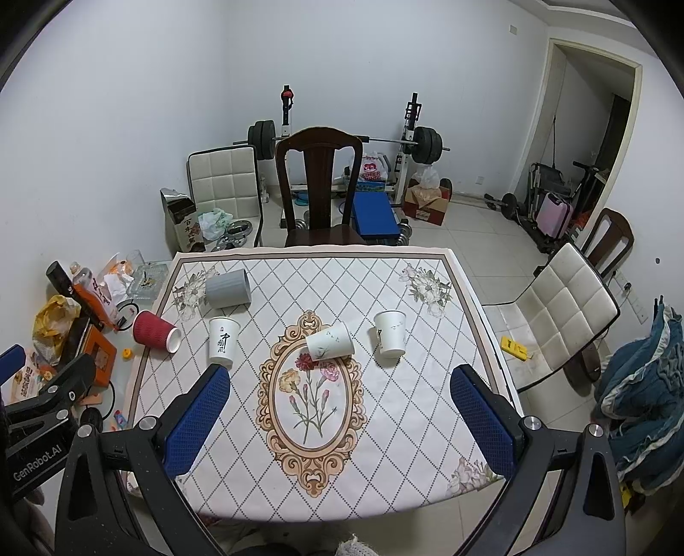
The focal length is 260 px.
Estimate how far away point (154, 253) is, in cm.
96.9
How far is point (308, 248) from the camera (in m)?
0.794
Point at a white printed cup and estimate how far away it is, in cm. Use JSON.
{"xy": [224, 331], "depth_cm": 51.5}
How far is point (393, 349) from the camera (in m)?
0.528
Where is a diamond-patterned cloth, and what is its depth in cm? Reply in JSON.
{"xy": [409, 454], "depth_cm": 42.1}
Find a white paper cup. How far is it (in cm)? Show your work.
Pixel: (331, 342)
Edges: (309, 350), (350, 336)
Span in the image = √((350 - 309)² + (350 - 336)²) = 43 px
True span ≈ 8.9 cm
Distance = focal length · true span / span in the image = 260 · 8.9 / 43 = 53.8 cm
